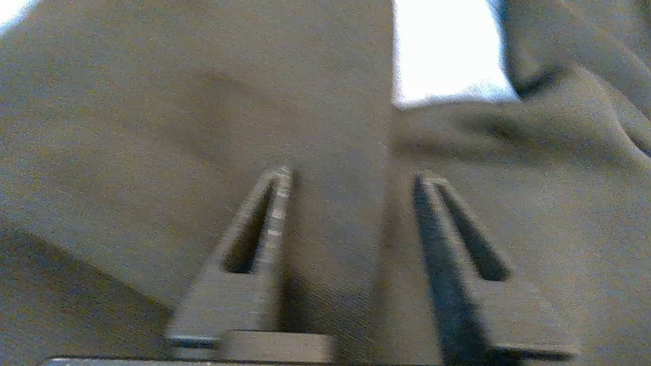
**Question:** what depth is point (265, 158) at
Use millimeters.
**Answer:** ~105 mm.

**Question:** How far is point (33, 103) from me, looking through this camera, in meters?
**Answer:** ~0.103 m.

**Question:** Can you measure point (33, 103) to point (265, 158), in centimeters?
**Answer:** ~7.4 cm.

